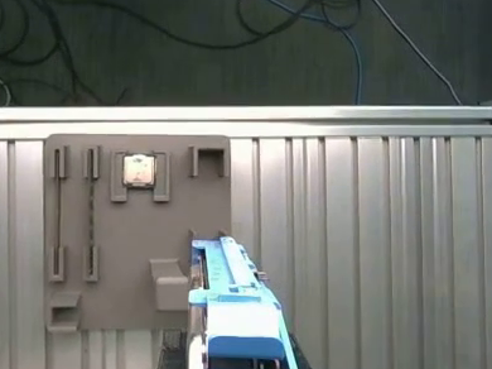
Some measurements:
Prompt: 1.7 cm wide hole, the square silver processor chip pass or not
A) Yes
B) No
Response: B)

